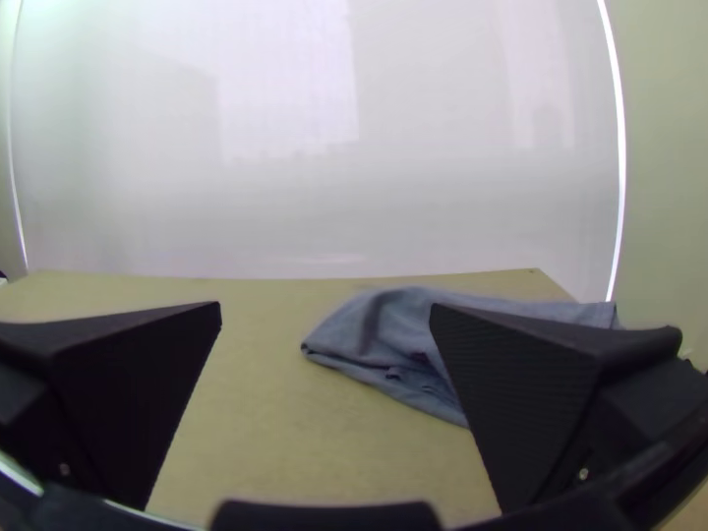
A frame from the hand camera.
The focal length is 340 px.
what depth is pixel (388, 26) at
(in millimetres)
~541 millimetres

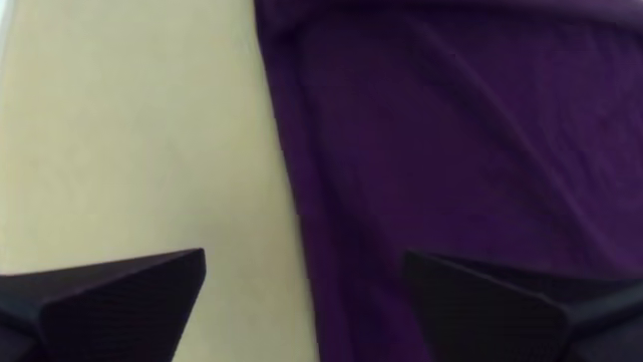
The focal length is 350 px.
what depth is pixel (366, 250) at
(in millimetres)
~183 millimetres

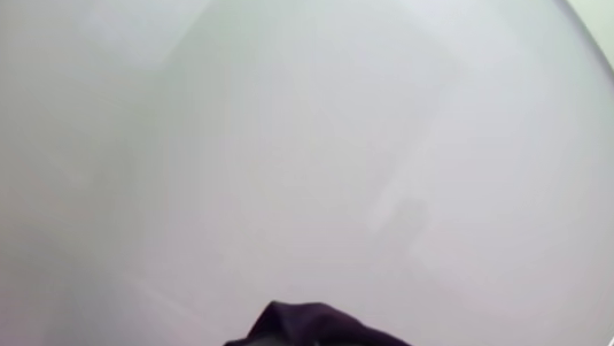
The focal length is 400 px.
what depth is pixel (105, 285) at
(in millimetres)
~605 millimetres

